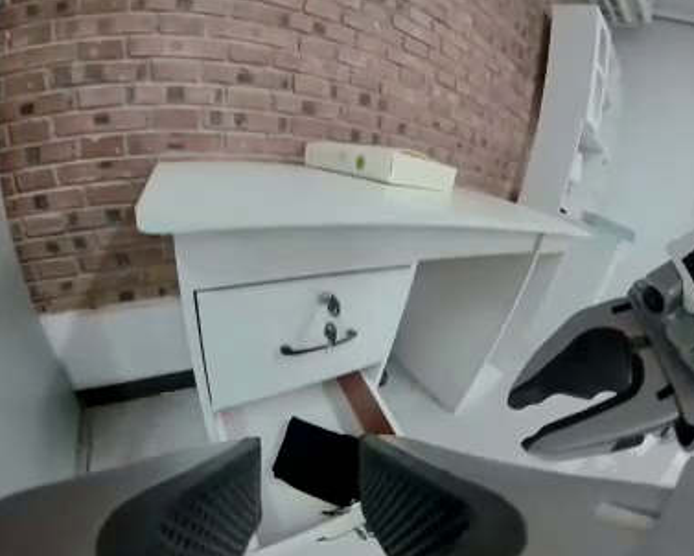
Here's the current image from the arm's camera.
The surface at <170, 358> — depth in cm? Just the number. 77.4
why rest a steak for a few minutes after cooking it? Resting lets the juices settle so less runs out when you cut it.
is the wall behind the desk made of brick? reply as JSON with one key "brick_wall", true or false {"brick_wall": true}
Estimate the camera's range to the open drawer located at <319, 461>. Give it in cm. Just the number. 44.5
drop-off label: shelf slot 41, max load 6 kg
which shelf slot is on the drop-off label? Shelf slot 41
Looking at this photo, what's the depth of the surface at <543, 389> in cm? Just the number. 17.1
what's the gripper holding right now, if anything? It doesn't look to be holding anything, the two jaws are apart.
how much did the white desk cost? Can't tell what the desk cost from a photo.
